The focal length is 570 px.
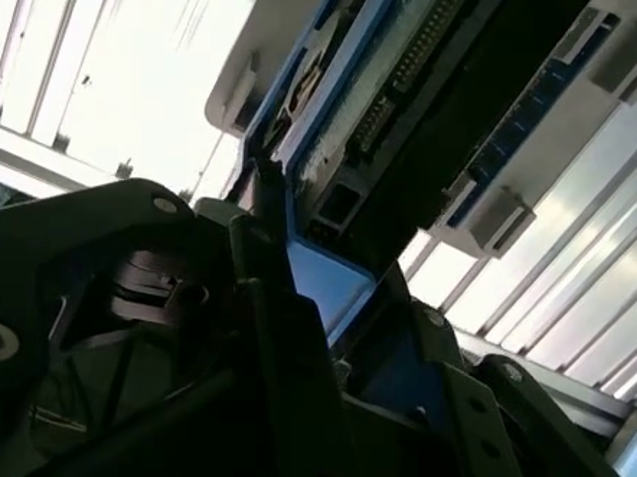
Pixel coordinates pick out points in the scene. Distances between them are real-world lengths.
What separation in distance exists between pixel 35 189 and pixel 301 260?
287mm

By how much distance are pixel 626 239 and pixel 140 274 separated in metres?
0.384

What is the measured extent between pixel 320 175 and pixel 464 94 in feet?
0.107

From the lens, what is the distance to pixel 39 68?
31.2 centimetres

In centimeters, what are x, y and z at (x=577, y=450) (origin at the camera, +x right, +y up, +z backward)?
(4.6, -3.8, -10.3)

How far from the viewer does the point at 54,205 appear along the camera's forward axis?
0.090 m

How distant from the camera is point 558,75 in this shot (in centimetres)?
31.3

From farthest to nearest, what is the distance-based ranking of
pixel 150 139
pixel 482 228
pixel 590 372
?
pixel 590 372 → pixel 482 228 → pixel 150 139

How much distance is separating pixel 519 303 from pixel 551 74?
0.171 meters

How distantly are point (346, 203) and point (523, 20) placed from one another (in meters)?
0.044

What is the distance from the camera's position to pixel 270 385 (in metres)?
0.074

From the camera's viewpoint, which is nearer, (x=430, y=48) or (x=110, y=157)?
(x=430, y=48)

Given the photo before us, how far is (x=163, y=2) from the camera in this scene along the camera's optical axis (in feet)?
0.991

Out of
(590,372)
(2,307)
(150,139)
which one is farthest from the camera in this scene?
(590,372)

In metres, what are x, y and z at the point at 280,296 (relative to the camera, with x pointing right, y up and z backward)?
(-0.006, -0.009, -0.094)

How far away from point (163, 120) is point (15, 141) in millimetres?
90

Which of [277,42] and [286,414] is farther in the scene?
[277,42]

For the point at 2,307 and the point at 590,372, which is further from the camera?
the point at 590,372

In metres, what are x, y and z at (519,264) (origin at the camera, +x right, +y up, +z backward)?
(0.138, -0.018, -0.405)

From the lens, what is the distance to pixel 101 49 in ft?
1.018

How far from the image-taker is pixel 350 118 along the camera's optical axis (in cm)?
11.7

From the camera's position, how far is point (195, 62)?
1.046 feet

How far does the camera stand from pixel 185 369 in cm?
9.6
